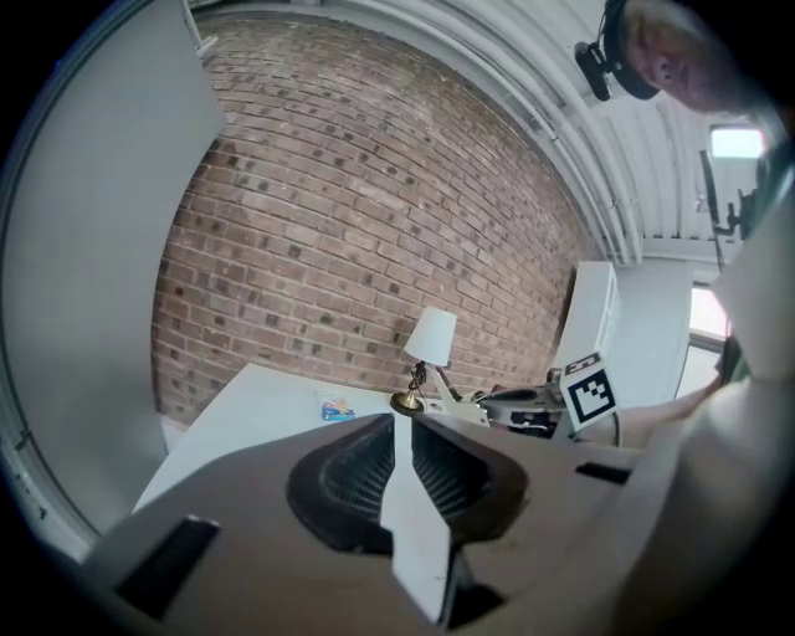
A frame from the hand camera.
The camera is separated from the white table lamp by 59.0 centimetres.
